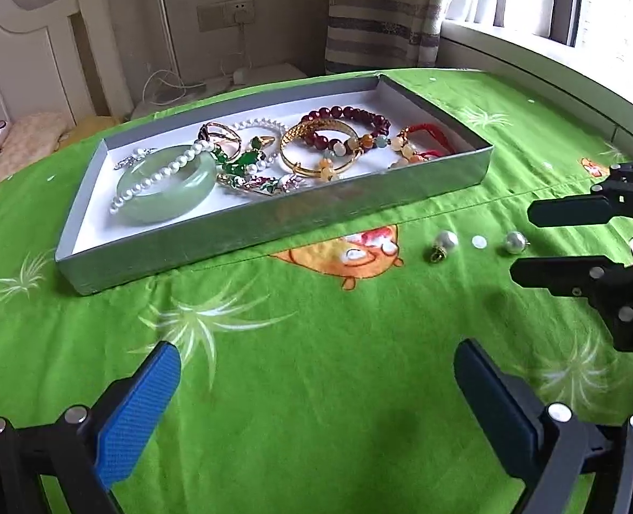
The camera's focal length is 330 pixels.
Q: which one closer to camera, the spot at (146, 165) or the spot at (51, 386)?
A: the spot at (51, 386)
Q: I'd like to know the distance between the spot at (383, 202) and the spot at (51, 386). In m, please.
A: about 0.222m
Q: The spot at (146, 165) from the spot at (582, 197), distance in m?
A: about 0.301m
Q: In this picture, how far from the camera is the spot at (582, 197) in m?
A: about 0.144m
Q: How far back from the lens is the spot at (207, 439) in m?
A: about 0.116m
